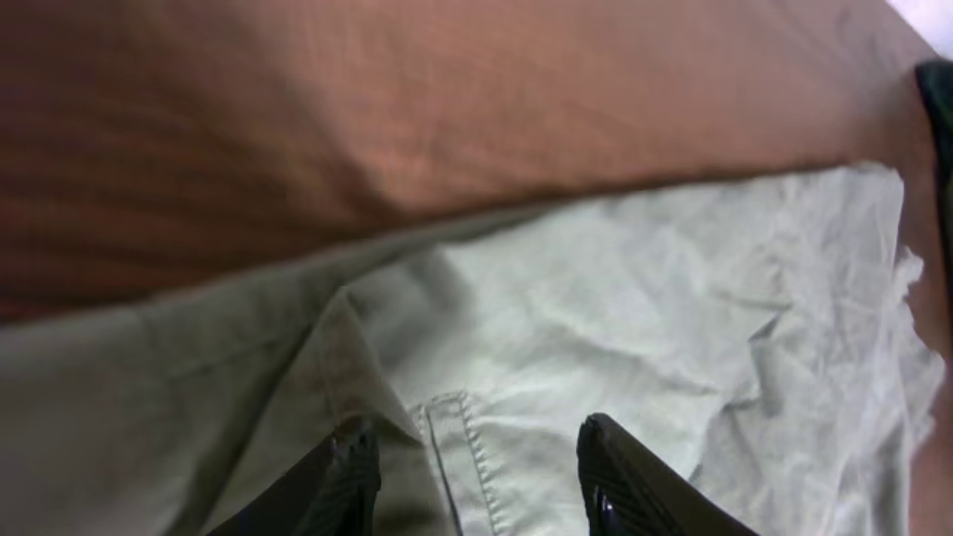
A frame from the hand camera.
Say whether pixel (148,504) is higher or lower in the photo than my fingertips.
Lower.

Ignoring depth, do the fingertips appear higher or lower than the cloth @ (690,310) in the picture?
Lower.

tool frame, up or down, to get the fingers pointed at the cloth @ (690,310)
Down.

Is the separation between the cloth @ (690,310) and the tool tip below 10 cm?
Nope.

